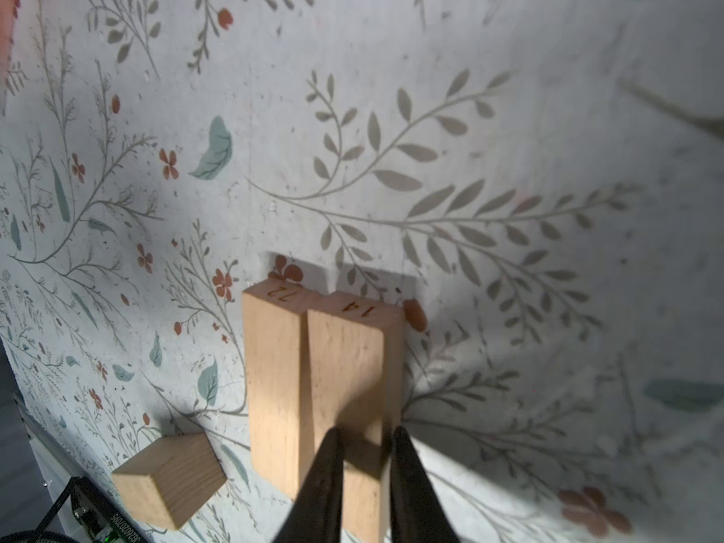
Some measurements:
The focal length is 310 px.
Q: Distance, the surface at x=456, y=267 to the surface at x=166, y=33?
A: 12.2 centimeters
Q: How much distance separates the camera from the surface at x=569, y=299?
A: 6.7 centimeters
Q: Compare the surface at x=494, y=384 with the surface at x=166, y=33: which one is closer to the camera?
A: the surface at x=494, y=384
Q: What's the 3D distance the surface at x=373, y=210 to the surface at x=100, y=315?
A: 21.4 centimeters
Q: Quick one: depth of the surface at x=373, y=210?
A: 8.6 centimeters
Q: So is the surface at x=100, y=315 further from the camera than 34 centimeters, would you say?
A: no
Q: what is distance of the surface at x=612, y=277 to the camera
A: 6.2 centimeters
